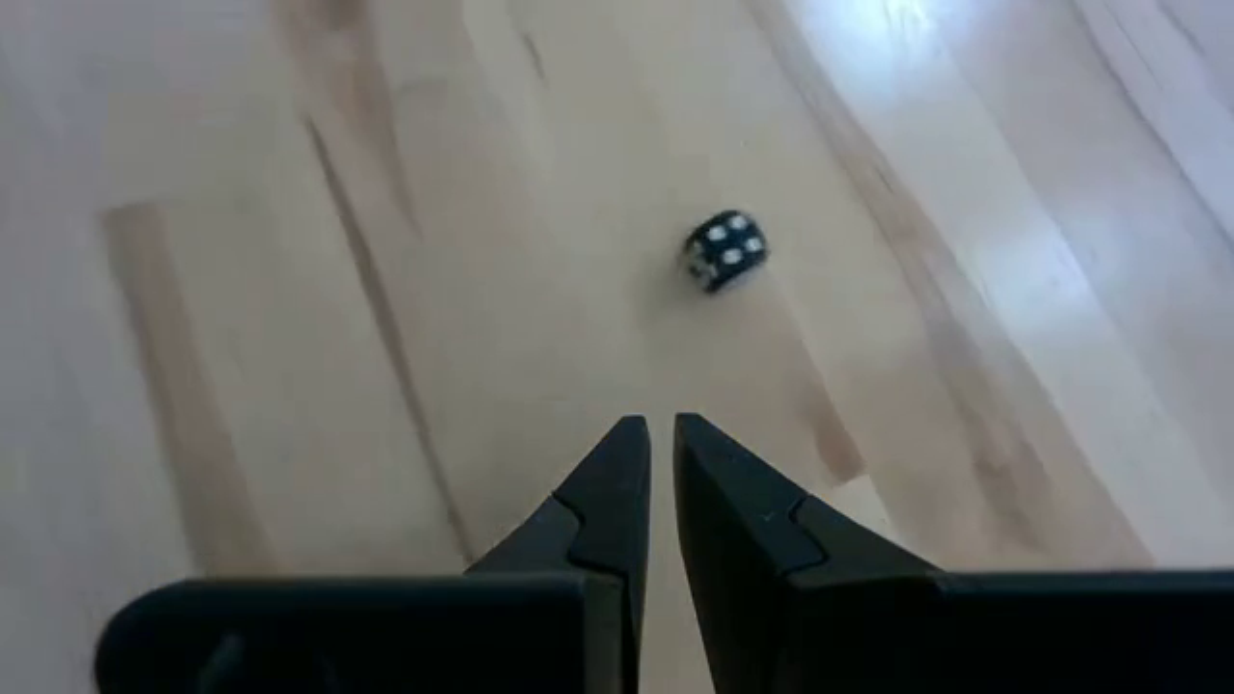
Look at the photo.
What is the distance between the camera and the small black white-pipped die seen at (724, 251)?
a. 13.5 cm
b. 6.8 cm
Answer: a.
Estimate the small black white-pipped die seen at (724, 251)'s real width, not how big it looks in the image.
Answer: 1.8 cm
